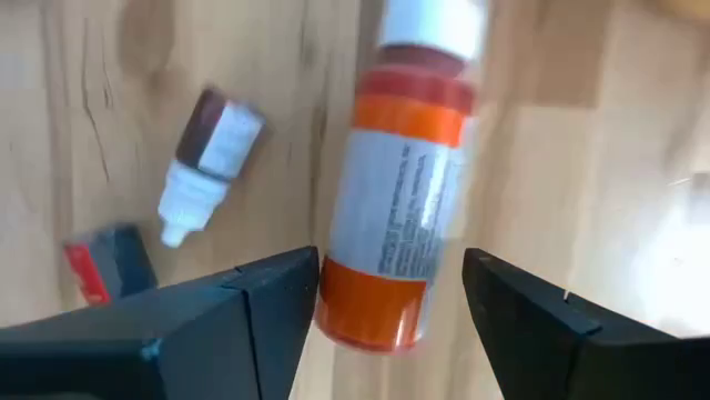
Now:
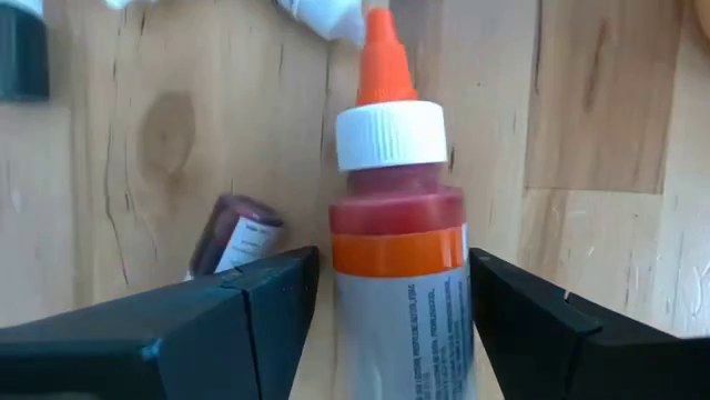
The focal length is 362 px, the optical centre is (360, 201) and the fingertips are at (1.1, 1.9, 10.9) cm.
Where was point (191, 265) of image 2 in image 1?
[176, 154]
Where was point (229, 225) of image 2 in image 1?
[216, 110]
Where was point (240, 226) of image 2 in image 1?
[227, 111]
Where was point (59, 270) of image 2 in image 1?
[35, 165]
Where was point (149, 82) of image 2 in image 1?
out of view
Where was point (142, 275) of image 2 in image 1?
[124, 171]
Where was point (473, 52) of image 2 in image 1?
out of view
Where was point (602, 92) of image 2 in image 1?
[554, 14]
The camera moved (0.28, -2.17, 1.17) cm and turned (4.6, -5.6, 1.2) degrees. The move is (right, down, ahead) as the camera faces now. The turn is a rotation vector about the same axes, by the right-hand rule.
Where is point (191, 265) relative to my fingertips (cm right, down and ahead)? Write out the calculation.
Match in image 1: (176, 154)
Lens distortion: small
Corrected for the turn = (176, 154) rotated by (-4.6, 5.6, -1.2) degrees = (219, 188)
Parallax in y = 188 − 265 = -77 px
Pixels from centre = 188 − 201 = -13 px
Depth = (focal length × move down − pixels from centre × move ahead) / parallax = (362 × (-2.17) − (-13) × 1.17) / (-77) = (-785.54 − (-15.21)) / (-77) = -770.33 / (-77) = 10.0 cm
Right of the camera = (x − centre x) × depth / focal length = (191 − 360) × 10.0 / 362 = -4.7 cm
Down from the camera = (y − centre y) × depth / focal length = (265 − 201) × 10.0 / 362 = 1.8 cm
From the fingertips = (right, down, depth) − fingertips = (-4.7, 1.8, 10.0) − (1.1, 1.9, 10.9) = (-5.8, -0.1, -0.9) cm
Between the fingers? no
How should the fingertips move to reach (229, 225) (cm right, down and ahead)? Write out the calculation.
Match in image 1: (216, 110)
Lens distortion: small
Corrected for the turn = (216, 110) rotated by (-4.6, 5.6, -1.2) degrees = (256, 145)
Parallax in y = 145 − 225 = -80 px
Pixels from centre = 145 − 201 = -56 px
Depth = (focal length × move down − pixels from centre × move ahead) / parallax = (362 × (-2.17) − (-56) × 1.17) / (-80) = (-785.54 − (-65.52)) / (-80) = -720.02 / (-80) = 9.0 cm
Right of the camera = (x − centre x) × depth / focal length = (229 − 360) × 9.0 / 362 = -3.3 cm
Down from the camera = (y − centre y) × depth / focal length = (225 − 201) × 9.0 / 362 = 0.6 cm
From the fingertips = (right, down, depth) − fingertips = (-3.3, 0.6, 9.0) − (1.1, 1.9, 10.9) = (-4.4, -1.3, -1.9) cm
Between the fingers? no
